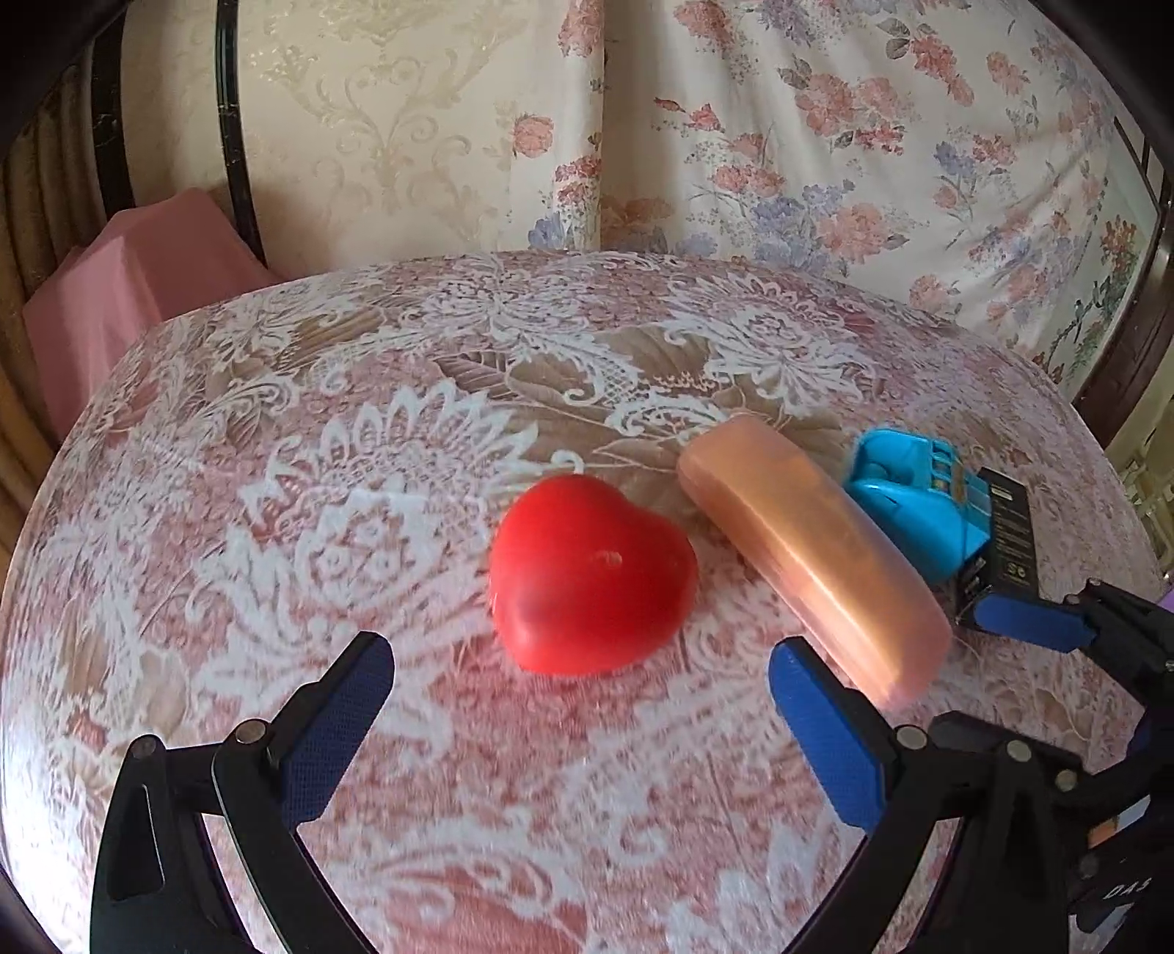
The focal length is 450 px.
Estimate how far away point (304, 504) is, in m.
0.183
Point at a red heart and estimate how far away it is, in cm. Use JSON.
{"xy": [593, 581], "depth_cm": 12.4}
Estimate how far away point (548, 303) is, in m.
0.297
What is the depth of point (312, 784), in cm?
6.1
